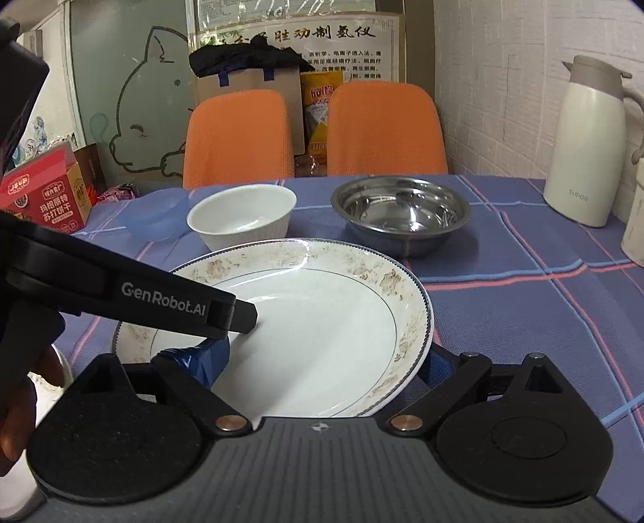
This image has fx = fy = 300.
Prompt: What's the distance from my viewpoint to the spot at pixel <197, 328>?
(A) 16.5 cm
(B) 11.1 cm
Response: B

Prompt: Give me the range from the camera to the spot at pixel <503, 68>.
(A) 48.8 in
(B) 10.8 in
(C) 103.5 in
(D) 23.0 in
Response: D

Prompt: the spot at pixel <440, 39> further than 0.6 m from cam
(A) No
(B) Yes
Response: B

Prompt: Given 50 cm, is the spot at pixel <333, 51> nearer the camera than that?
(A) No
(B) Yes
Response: A

